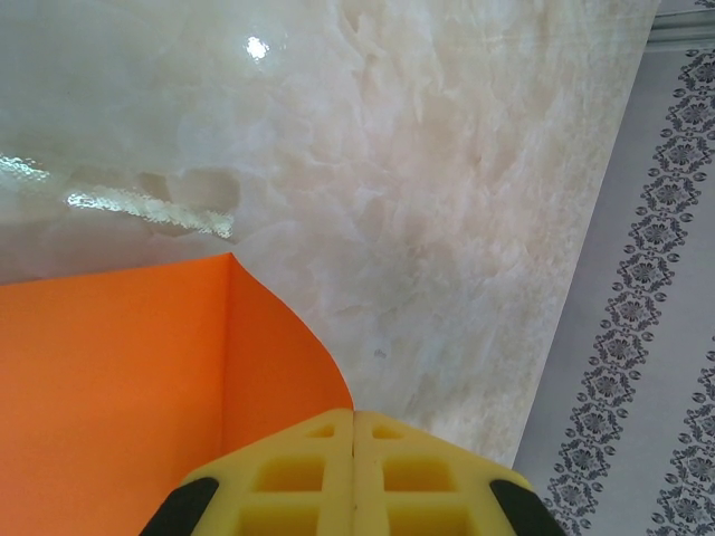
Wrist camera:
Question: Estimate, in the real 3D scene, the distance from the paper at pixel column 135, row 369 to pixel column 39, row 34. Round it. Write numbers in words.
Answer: eleven centimetres

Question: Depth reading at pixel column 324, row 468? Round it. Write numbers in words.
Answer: seven centimetres

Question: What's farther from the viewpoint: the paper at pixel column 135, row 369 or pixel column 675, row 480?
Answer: pixel column 675, row 480

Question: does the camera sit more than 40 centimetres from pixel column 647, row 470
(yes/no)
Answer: yes

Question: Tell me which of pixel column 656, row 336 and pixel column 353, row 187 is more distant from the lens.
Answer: pixel column 656, row 336

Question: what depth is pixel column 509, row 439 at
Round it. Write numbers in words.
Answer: fifty-nine centimetres

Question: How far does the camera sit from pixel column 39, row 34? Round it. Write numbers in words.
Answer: eleven centimetres

